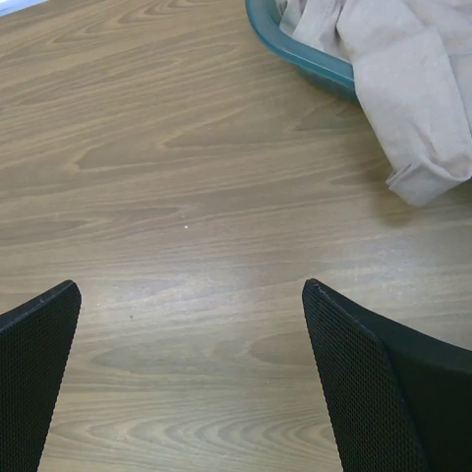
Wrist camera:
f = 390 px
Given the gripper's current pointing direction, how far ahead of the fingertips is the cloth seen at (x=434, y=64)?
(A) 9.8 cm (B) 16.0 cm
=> B
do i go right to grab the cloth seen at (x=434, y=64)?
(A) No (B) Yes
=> B
